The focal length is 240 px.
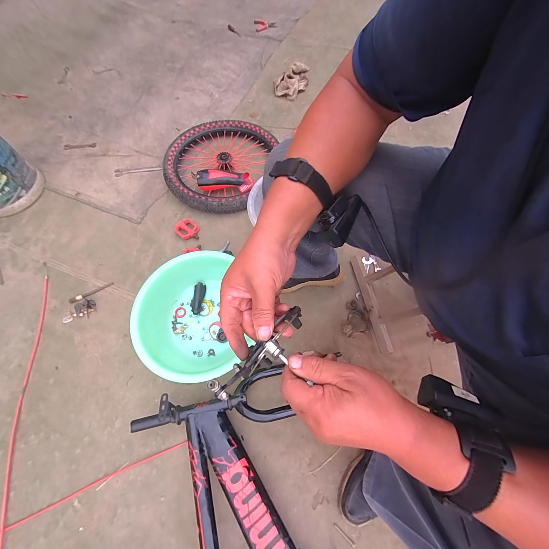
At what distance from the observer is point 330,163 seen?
27.1 centimetres

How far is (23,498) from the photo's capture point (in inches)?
22.38

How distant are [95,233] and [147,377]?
60.1 centimetres

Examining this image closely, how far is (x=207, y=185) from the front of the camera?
2.977ft

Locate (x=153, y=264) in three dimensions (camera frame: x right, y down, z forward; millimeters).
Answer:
(-431, -35, 840)

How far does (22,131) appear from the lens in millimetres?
1154

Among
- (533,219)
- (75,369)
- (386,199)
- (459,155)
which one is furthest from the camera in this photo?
(75,369)

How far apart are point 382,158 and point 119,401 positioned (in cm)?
84.6

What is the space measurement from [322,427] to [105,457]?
698 mm

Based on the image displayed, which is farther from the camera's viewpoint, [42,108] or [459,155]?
[42,108]

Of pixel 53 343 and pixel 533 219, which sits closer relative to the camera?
pixel 533 219

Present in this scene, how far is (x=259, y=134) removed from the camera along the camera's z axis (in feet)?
3.366

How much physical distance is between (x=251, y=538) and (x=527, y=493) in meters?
0.548

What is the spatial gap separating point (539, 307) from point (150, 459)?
804 mm

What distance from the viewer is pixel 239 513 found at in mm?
506

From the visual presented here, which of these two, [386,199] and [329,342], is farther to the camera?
[329,342]

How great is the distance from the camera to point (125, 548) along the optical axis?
0.532m

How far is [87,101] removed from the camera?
4.149ft

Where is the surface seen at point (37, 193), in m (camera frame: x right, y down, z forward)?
(-0.968, -0.329, 0.966)

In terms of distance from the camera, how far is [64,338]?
731mm

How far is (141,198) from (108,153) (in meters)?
0.376

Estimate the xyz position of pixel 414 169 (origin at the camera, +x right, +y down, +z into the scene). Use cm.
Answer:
(20.3, -15.3, 34.2)

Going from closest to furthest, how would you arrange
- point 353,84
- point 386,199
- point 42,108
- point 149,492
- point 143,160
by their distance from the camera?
point 353,84
point 386,199
point 149,492
point 143,160
point 42,108
